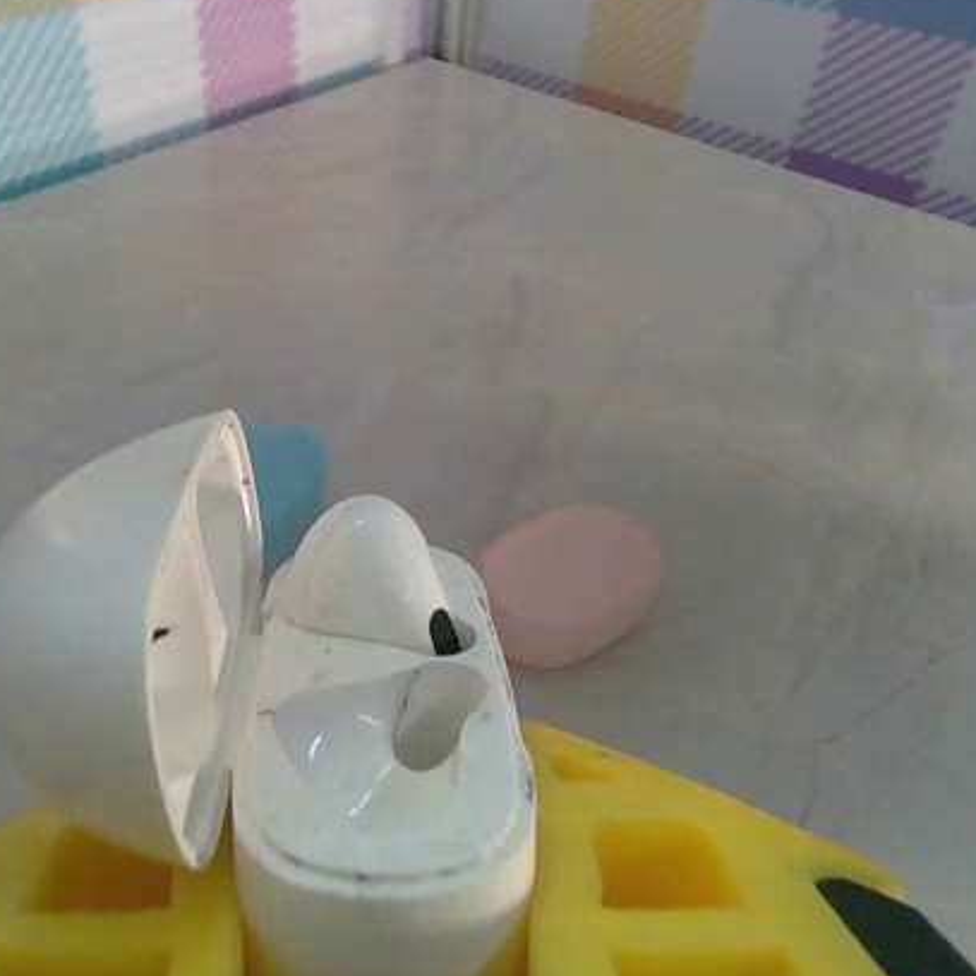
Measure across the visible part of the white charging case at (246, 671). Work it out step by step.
Real size ~ 4.2 cm
Edge pixels: (39, 501), (526, 902)
Size in the image = sqrt((526 - 39)**2 + (902 - 501)**2) = 631 px
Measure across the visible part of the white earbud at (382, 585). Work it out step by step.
Real size ~ 1.1 cm
Edge pixels: (372, 638), (399, 506)
Size in the image = sqrt((399 - 372)**2 + (638 - 506)**2) = 135 px
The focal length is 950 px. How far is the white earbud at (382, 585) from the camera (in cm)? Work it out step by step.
Depth = focal length * real size / size in the image = 950 * 1.1 / 135 = 7.7 cm
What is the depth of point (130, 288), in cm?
44.2
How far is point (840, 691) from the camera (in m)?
0.277
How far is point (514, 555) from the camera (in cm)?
28.2
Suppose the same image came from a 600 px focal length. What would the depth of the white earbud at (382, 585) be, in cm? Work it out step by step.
Depth = focal length * real size / size in the image = 600 * 1.1 / 135 = 4.9 cm
